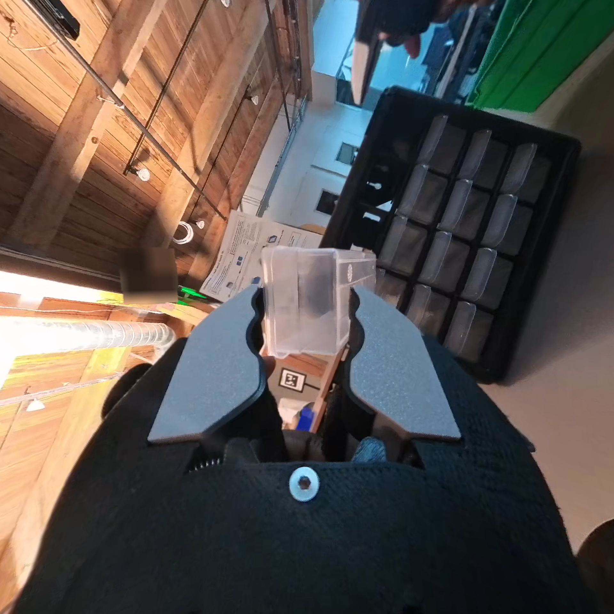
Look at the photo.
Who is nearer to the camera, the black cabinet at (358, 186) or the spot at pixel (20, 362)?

The black cabinet at (358, 186).

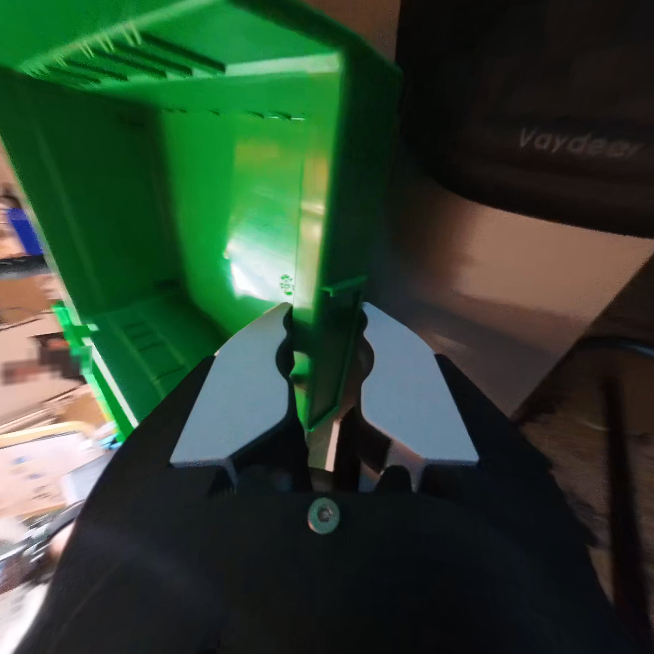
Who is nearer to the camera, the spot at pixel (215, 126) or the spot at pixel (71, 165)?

The spot at pixel (215, 126).

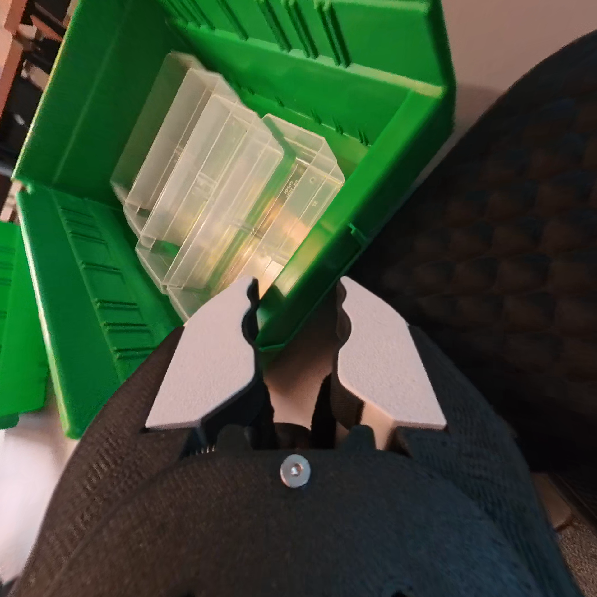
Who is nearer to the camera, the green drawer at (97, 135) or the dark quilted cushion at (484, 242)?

The dark quilted cushion.

